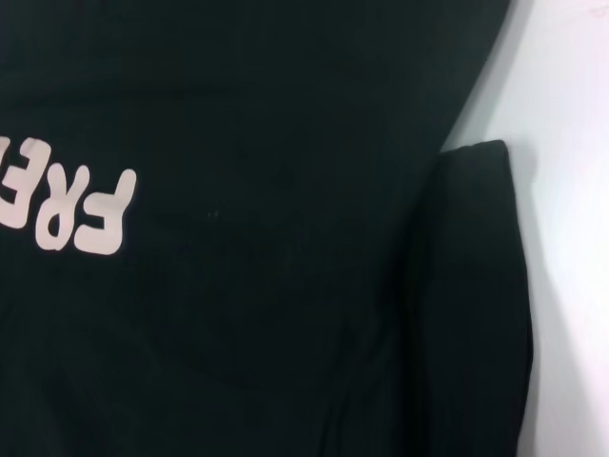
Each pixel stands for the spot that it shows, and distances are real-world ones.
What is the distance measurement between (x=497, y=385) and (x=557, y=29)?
13.0 centimetres

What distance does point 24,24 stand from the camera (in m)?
0.388

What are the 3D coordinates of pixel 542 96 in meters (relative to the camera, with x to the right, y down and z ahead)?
(0.084, -0.048, 0.211)

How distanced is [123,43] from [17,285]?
0.489 ft

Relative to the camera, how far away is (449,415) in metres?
0.199

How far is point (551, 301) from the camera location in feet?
0.635

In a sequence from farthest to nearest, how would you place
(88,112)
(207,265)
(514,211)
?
(88,112) → (207,265) → (514,211)

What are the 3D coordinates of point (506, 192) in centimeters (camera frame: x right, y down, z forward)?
(7.0, -1.3, 20.8)

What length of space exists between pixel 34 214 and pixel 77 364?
3.75 inches

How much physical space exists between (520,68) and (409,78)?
0.043 metres

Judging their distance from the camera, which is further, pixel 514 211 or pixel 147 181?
pixel 147 181

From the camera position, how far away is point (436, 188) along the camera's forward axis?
221 millimetres

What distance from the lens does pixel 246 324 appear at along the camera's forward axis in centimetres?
24.8

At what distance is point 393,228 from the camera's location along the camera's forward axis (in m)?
0.227

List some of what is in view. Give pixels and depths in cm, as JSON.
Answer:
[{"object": "sleeve", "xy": [476, 285], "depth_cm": 20.5}, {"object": "letters", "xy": [112, 211], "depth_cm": 30.1}]

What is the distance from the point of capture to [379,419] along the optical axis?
0.212m

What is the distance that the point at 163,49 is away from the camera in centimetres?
31.6

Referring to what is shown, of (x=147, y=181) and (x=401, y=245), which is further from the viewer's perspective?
(x=147, y=181)
